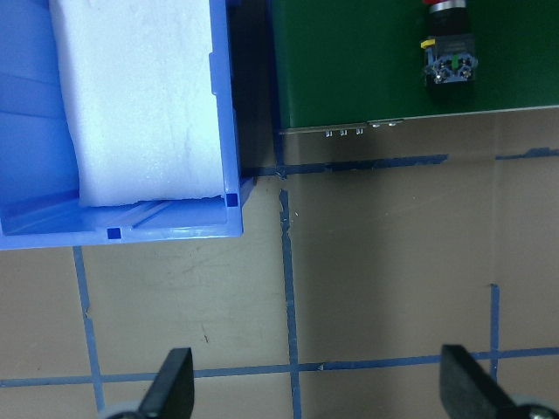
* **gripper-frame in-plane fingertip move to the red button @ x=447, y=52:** Right 125 mm, then up 169 mm.
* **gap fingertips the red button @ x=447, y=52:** 291 mm.
